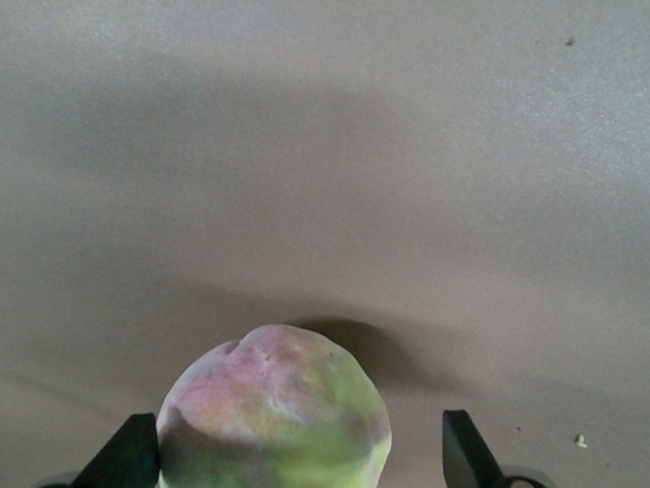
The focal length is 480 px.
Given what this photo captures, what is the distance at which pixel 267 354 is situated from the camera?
14.8 cm

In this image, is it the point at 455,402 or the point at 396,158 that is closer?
the point at 396,158

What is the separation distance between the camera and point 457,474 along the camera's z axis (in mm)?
130

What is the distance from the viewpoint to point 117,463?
122 millimetres

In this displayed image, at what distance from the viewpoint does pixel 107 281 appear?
200 millimetres

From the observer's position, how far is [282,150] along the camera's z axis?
0.176 meters

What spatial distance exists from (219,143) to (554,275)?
0.432ft

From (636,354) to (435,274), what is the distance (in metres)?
0.081

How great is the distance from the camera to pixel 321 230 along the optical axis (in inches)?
7.14

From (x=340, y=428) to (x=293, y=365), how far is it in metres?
0.023

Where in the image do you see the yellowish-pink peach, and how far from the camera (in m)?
(274, 437), 0.132 m

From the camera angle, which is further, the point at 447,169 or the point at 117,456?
the point at 447,169

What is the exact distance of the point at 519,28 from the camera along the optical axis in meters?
0.155

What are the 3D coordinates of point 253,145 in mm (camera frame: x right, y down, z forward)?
(-26, -36, 177)

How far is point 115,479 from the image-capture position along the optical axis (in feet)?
0.394

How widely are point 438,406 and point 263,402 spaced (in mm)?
87

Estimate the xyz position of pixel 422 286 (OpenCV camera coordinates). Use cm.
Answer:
(3.7, 1.6, 18.1)

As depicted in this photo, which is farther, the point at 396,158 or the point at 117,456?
the point at 396,158
